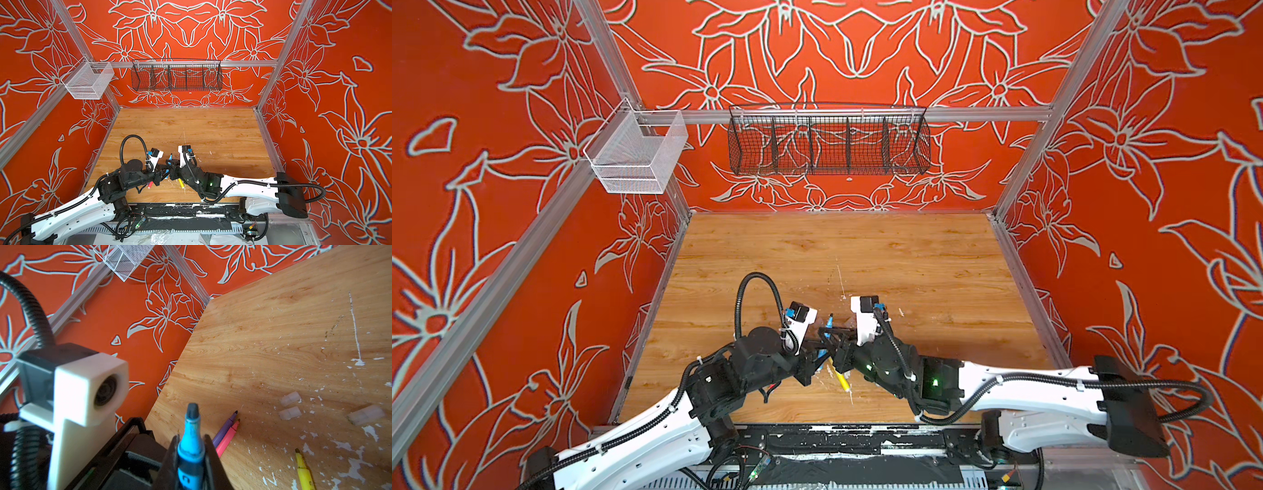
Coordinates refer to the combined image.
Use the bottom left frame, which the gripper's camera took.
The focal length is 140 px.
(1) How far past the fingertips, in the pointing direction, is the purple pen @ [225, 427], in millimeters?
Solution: about 159 mm
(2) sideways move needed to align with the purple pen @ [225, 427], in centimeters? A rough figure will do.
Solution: right: 8 cm
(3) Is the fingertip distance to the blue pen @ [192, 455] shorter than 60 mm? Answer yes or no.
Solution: yes
